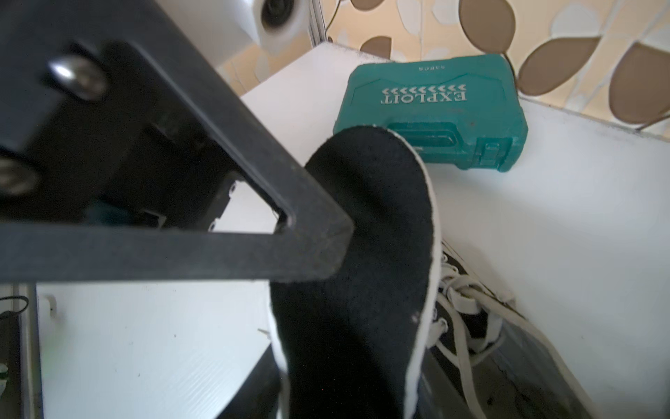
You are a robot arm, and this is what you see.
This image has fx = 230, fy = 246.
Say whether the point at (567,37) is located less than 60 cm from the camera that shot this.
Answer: yes
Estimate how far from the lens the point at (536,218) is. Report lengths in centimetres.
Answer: 27.4 cm
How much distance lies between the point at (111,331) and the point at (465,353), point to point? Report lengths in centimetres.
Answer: 38.4 cm
